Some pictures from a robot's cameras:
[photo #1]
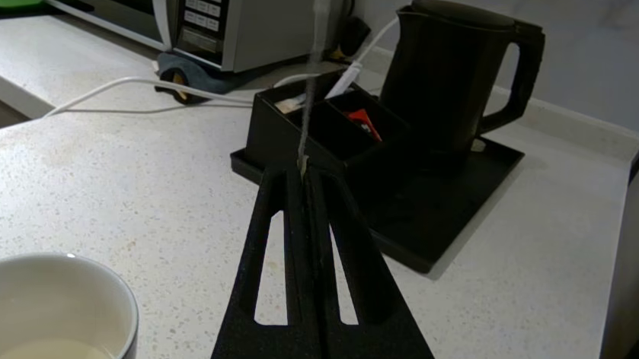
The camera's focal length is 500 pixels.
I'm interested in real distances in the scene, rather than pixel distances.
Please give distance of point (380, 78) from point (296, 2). 21.1 centimetres
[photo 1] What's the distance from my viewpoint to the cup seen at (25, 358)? 24.4 centimetres
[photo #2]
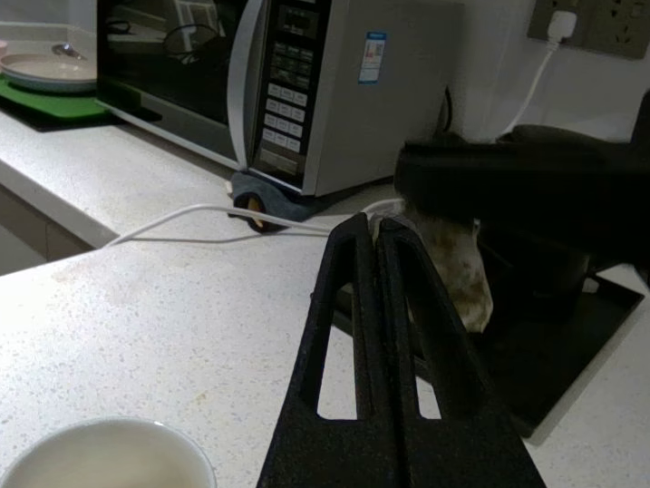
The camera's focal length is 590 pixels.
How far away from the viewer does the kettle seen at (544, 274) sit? 62.8 centimetres
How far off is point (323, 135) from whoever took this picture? 74.8 centimetres
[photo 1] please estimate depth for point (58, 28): 82.7 centimetres
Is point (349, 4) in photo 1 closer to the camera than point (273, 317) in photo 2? Nope
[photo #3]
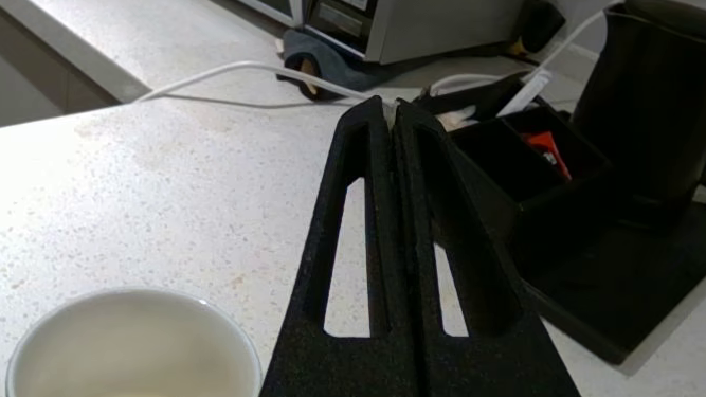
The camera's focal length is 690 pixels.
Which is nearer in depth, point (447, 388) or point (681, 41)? Point (447, 388)
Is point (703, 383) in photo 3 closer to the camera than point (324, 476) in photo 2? Nope
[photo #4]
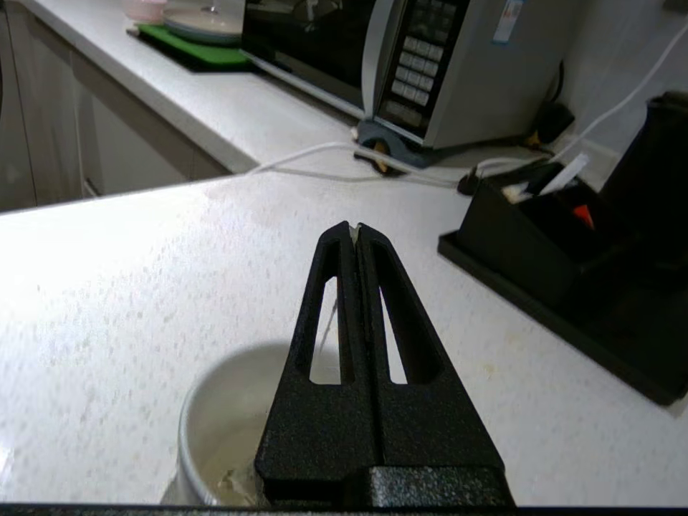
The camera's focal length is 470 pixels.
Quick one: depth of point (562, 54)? 81.8 centimetres
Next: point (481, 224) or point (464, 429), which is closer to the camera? Point (464, 429)
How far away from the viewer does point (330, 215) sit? 51.3 centimetres
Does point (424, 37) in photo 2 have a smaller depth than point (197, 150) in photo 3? Nope
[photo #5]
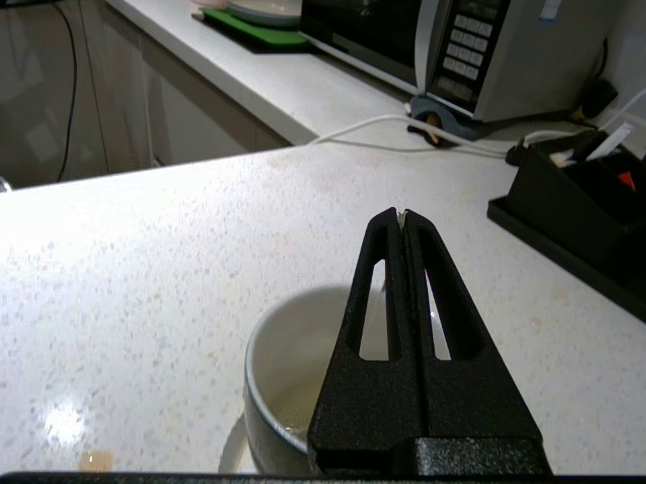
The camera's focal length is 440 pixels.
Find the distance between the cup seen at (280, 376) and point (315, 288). 4.5 centimetres
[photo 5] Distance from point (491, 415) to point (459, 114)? 65.0 centimetres
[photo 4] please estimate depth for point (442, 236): 49.0 centimetres
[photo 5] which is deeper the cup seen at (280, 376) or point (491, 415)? The cup seen at (280, 376)
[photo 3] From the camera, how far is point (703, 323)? 54.2 centimetres
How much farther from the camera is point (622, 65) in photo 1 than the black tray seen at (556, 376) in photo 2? 28.3 centimetres
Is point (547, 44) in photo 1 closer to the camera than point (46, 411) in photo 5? Nope
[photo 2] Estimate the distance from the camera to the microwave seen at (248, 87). 76.4 centimetres
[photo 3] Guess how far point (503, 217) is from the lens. 50.0 centimetres
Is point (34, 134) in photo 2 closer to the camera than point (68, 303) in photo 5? Nope
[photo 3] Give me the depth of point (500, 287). 9.4 centimetres
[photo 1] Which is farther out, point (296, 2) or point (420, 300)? Point (296, 2)
